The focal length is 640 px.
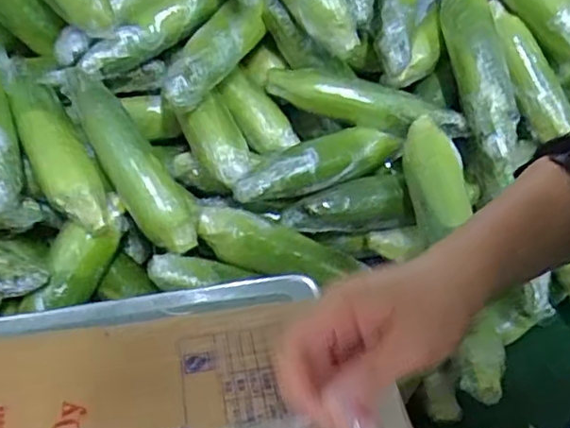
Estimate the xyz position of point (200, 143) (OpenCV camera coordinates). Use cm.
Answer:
(-8.8, -7.4, 66.6)

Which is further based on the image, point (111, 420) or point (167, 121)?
point (167, 121)

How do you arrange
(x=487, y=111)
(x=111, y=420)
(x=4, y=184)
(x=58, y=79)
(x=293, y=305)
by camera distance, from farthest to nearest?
1. (x=487, y=111)
2. (x=58, y=79)
3. (x=4, y=184)
4. (x=293, y=305)
5. (x=111, y=420)

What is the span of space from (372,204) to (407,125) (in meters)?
0.10

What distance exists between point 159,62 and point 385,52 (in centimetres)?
25.6

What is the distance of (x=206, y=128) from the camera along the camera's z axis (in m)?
0.67

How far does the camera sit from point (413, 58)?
0.77 m

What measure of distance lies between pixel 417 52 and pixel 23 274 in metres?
0.51

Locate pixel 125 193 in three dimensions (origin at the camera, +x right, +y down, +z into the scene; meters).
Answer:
(-0.157, -0.020, 0.627)

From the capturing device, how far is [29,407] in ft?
1.17

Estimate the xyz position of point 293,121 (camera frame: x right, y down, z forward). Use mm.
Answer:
(11, -112, 774)

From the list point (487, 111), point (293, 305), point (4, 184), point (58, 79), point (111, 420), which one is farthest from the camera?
point (487, 111)

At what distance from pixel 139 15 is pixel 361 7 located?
0.26 metres

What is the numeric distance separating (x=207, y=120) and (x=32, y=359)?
1.158 feet

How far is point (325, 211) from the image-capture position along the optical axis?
68.9 cm

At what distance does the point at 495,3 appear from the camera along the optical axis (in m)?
0.78

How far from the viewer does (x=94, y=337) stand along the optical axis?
0.39 m

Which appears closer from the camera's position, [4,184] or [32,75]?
[4,184]

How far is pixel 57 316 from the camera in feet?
1.35

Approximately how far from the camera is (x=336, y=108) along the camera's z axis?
724 mm

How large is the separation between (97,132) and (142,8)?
18.1 centimetres

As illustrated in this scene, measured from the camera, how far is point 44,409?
35.4cm

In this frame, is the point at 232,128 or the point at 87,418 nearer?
the point at 87,418
